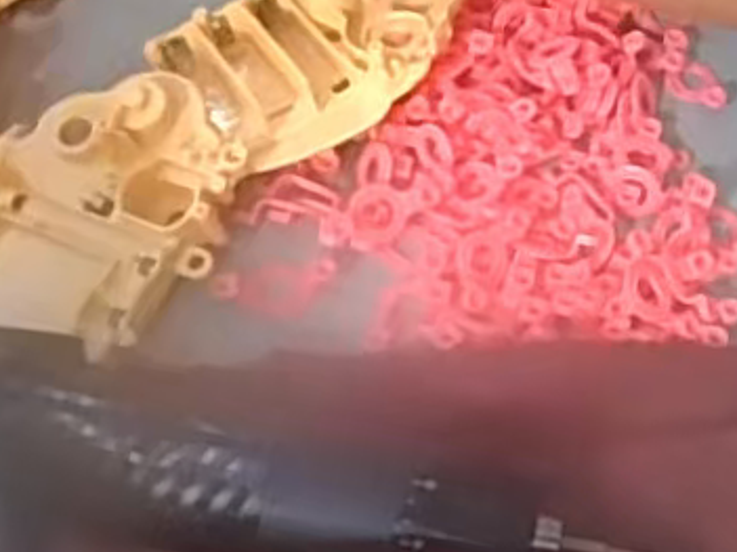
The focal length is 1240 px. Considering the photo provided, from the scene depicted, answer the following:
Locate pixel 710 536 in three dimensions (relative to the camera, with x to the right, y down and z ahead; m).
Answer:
(0.086, 0.066, 0.308)

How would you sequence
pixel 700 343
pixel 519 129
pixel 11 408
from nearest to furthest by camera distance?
1. pixel 11 408
2. pixel 700 343
3. pixel 519 129

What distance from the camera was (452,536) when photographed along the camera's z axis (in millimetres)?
299

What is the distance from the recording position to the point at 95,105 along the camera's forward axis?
14.51 inches

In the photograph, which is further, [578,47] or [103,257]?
[578,47]

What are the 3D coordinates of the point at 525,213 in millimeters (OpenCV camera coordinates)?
(47, -19, 366)

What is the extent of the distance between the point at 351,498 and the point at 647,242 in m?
0.119

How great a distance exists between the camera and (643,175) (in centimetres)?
37.4

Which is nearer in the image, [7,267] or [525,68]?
[7,267]

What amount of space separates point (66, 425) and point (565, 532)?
0.121 metres

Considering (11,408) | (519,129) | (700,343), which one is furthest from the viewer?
(519,129)

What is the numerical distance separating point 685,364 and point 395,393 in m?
0.081

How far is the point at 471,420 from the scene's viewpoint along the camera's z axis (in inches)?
12.95

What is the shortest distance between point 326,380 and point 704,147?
0.474ft

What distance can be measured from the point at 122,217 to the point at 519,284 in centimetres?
11.2

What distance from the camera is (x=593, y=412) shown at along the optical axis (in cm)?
33.1

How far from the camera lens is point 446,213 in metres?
0.368

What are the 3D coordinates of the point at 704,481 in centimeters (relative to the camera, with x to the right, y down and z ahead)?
(8.7, 5.4, 31.7)

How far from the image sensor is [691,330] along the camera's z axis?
34.1 centimetres

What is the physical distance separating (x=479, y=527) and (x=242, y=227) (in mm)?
123

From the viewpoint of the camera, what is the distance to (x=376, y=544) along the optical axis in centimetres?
29.2

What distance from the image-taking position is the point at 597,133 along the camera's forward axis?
0.382 meters
